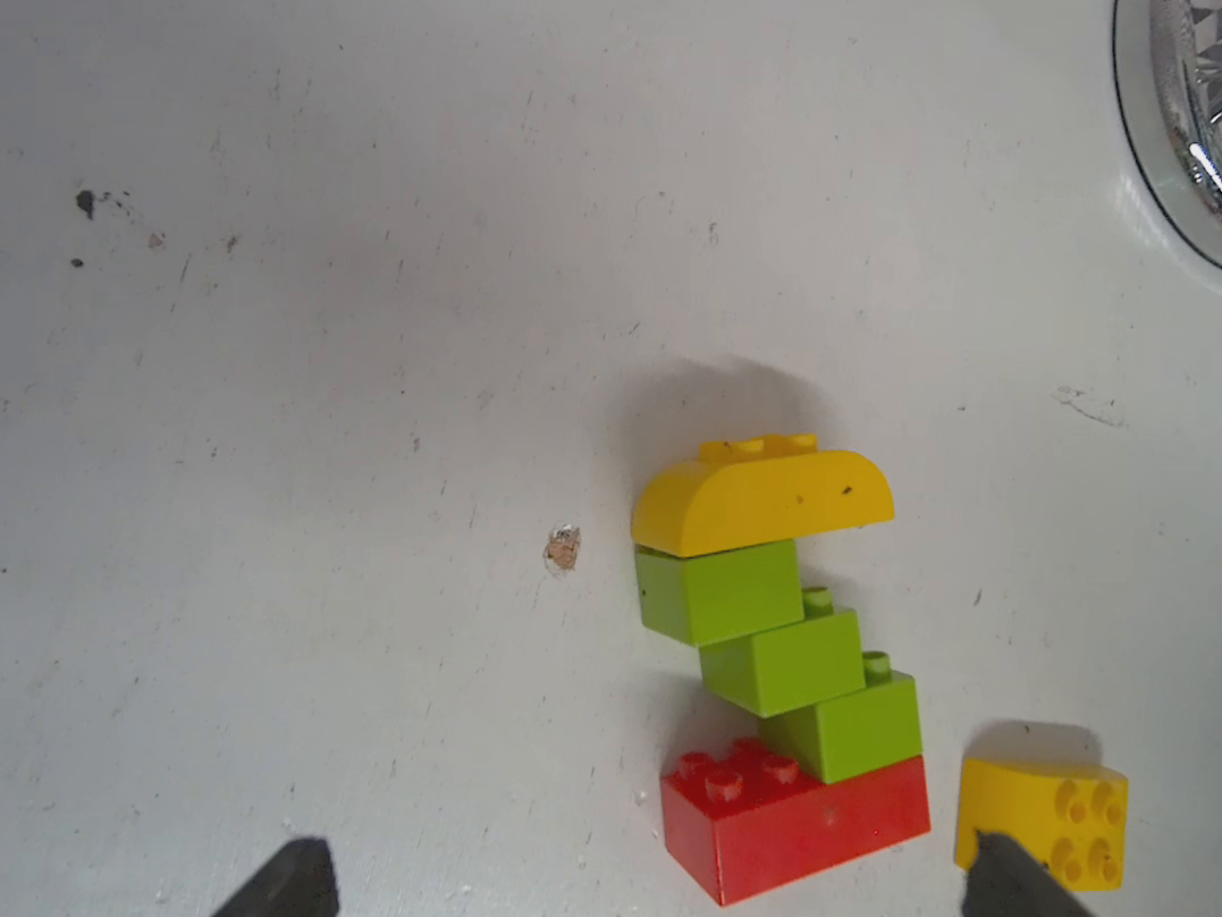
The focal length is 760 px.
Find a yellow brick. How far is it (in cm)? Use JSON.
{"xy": [1055, 806], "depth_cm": 23.9}
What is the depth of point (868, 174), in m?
0.257
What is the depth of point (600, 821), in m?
0.204
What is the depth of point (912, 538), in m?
0.251
